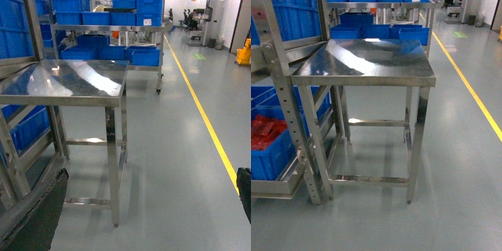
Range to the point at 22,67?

45.6 inches

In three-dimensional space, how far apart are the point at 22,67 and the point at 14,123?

14.4 inches

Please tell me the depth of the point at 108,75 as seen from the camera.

40.6 inches

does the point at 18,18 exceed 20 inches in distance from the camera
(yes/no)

yes

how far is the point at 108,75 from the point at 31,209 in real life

39.3 inches

